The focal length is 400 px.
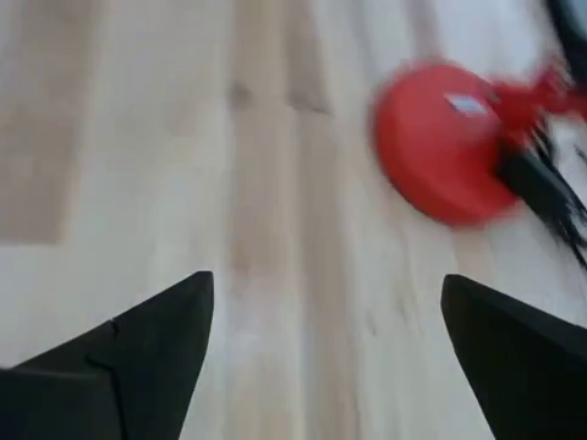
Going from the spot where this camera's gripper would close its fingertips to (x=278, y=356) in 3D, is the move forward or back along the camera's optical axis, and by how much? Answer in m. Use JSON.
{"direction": "forward", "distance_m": 0.116}

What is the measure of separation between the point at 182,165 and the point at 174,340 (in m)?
0.18

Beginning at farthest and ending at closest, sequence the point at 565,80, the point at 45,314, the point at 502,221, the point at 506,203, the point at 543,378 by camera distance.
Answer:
the point at 502,221, the point at 506,203, the point at 565,80, the point at 45,314, the point at 543,378

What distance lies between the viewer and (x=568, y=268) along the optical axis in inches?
13.42

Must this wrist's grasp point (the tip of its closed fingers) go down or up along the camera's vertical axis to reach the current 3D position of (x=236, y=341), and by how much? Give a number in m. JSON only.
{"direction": "down", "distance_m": 0.049}

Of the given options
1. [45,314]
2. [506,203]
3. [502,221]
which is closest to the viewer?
[45,314]

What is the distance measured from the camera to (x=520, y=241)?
0.33 m

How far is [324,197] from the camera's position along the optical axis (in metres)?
0.28

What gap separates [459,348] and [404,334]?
0.17 metres

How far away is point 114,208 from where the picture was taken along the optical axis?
0.22m

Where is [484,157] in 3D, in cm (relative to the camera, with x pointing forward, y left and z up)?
(31.1, -15.0, 4.9)

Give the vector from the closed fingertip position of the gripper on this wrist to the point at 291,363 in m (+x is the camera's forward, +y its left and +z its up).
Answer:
(0.118, 0.011, -0.063)

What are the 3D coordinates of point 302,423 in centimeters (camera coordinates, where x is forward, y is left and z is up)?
(21.7, -0.5, -11.2)

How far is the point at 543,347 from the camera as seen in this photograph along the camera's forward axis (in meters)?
0.07

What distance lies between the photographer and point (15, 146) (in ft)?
0.71

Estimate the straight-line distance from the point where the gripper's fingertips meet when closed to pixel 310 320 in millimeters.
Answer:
138

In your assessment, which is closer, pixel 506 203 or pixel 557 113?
pixel 557 113

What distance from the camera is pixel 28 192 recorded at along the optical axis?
0.21 m

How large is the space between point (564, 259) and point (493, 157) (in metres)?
0.12

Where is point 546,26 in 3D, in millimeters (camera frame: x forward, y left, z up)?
(487, -311, 239)

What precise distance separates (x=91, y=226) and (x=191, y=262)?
5.7cm

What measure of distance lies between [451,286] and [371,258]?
0.17 m

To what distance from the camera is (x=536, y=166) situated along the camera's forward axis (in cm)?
28.6

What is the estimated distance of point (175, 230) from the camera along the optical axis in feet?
0.76

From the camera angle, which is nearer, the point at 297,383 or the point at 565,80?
the point at 297,383

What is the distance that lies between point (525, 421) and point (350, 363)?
0.17 meters

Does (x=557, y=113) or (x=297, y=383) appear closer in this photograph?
(x=297, y=383)
